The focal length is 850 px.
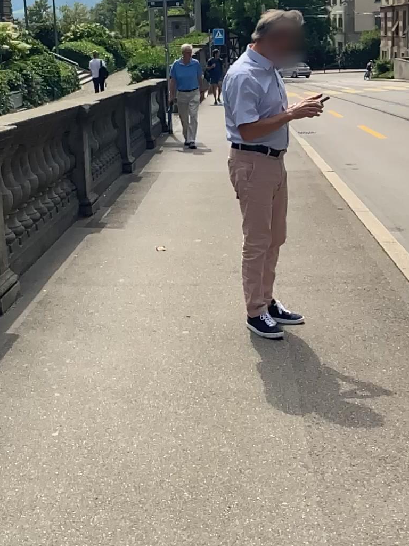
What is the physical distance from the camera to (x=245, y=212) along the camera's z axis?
14.6ft

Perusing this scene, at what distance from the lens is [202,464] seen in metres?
3.10

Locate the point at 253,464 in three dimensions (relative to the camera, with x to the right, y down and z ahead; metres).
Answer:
(0.17, 0.68, 3.11)

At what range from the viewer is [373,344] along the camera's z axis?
4.31m

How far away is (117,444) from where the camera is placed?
3.23 metres

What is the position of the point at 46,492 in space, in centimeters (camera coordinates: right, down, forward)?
(-53, 73, 287)

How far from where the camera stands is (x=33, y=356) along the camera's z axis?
161 inches

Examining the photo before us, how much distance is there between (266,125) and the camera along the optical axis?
4281mm

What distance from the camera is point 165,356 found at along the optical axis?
410 centimetres

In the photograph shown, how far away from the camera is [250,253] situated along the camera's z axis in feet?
14.9

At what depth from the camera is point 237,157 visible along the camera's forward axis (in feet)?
14.3

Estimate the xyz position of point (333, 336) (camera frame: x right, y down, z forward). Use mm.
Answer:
(650, 317, 4419)
